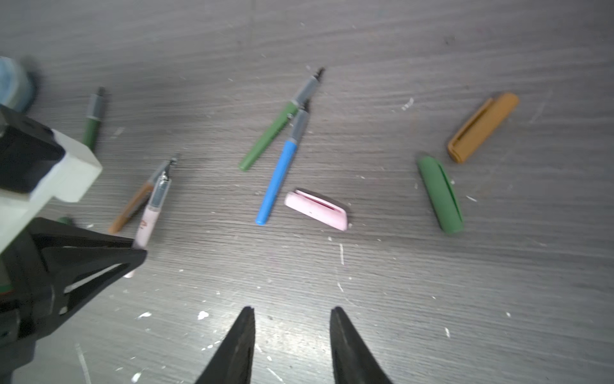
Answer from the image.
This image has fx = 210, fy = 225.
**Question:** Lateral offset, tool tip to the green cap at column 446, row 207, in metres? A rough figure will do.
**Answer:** 0.11 m to the right

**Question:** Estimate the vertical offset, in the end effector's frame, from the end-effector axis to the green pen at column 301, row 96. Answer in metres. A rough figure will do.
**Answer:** 0.07 m up

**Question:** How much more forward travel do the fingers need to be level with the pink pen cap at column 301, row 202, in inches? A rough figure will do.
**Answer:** 4 in

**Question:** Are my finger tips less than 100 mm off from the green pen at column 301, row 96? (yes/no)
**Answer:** no

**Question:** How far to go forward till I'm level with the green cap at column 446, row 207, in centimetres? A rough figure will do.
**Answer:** 8 cm

